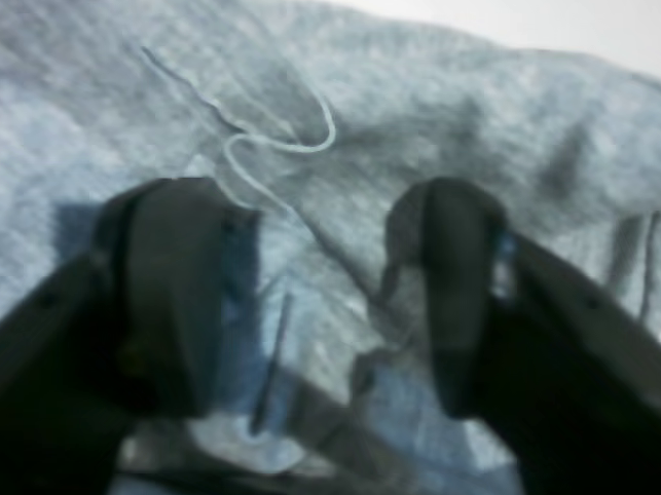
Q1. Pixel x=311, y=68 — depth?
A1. 0.101 m.

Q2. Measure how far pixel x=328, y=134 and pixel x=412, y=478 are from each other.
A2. 0.072 m.

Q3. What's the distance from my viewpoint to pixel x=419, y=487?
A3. 0.116 m.

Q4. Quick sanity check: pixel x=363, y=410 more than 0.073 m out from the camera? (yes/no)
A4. Yes.

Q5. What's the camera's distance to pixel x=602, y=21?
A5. 0.123 m.

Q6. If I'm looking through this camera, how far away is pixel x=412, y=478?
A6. 0.116 m.

